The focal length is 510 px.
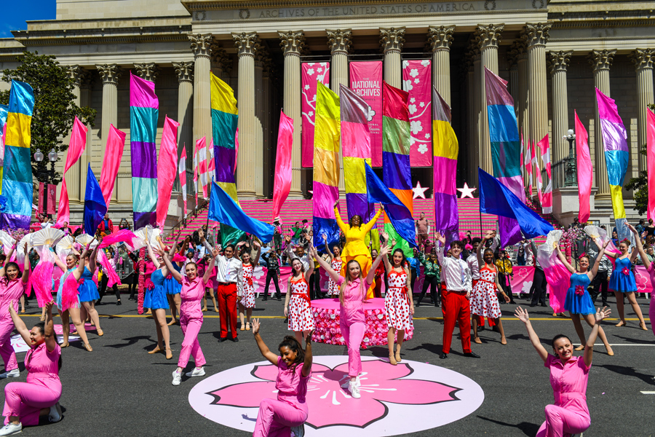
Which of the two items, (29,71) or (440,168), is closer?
(440,168)

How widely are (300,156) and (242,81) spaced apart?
5661mm

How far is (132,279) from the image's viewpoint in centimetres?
1872

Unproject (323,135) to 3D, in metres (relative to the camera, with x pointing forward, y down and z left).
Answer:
(13.88, -2.26, 0.11)

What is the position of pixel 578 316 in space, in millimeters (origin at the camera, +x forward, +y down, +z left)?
(8828, 1690, -4329)

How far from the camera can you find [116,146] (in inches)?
618

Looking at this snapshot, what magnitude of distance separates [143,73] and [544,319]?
31.6 m

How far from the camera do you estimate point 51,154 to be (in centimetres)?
2100

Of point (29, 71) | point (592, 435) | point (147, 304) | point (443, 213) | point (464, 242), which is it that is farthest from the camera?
point (29, 71)

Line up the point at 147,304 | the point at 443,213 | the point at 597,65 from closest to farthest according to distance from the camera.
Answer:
1. the point at 147,304
2. the point at 443,213
3. the point at 597,65

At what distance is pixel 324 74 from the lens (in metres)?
28.0

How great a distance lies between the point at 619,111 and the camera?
1337 inches

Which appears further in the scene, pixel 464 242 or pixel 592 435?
pixel 464 242

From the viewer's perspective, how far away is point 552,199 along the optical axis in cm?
2456

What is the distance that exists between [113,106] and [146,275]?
26429 mm

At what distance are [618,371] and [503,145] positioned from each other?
6623 millimetres

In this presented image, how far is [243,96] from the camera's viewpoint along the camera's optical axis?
98.9ft

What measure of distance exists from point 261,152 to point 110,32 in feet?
47.9

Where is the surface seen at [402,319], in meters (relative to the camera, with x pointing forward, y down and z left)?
(8.58, 1.69, -1.26)

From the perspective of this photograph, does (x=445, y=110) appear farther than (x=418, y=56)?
No

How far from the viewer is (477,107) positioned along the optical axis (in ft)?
102

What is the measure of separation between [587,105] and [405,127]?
84.6ft

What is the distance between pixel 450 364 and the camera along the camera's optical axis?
8414mm
